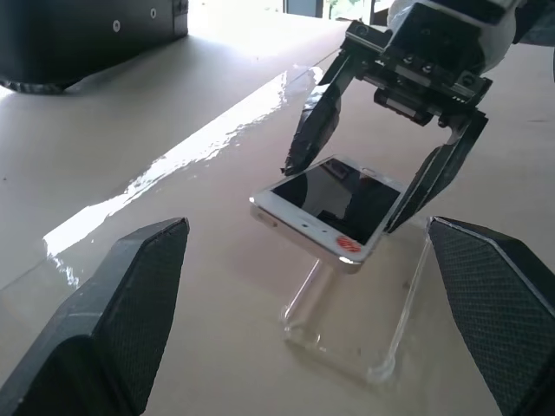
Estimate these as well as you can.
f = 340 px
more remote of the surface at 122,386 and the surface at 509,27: the surface at 509,27
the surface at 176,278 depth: 4 inches
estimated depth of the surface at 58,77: 15 inches
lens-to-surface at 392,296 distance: 8 inches
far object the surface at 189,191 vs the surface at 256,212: the surface at 189,191
